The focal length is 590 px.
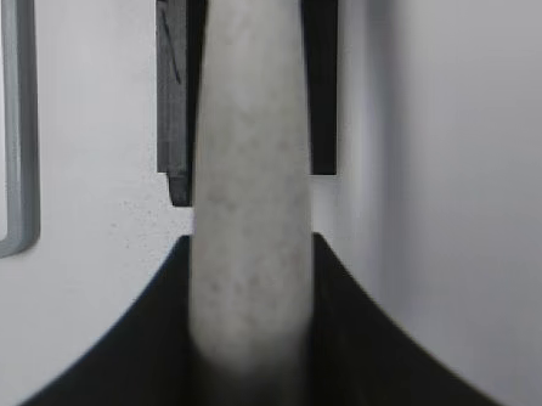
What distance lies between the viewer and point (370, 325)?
0.087 m

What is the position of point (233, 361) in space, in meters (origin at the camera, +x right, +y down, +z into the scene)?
(-0.005, 0.022, 0.084)

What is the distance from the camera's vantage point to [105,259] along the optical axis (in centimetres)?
27.3

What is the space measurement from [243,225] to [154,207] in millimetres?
190

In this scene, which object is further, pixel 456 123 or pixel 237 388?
pixel 456 123

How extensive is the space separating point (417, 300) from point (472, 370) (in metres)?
0.039

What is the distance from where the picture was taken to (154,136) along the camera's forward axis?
0.263 m

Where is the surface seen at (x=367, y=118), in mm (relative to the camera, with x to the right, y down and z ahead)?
(42, -37, 259)

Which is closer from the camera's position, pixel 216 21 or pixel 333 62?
pixel 216 21

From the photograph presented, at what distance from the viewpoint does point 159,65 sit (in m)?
0.253

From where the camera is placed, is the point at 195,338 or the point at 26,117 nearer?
the point at 195,338

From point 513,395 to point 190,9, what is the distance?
23.1 cm

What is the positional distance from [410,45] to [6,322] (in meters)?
0.220

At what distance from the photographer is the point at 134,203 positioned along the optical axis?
269 mm

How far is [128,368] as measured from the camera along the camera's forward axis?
7.6 centimetres

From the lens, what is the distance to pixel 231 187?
8.5 centimetres

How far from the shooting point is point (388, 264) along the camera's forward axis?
0.880 feet

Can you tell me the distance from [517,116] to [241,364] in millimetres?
212

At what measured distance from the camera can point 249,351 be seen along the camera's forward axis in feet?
0.276

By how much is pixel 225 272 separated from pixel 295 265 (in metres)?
0.010

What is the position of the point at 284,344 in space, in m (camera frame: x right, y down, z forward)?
(0.002, 0.020, 0.086)
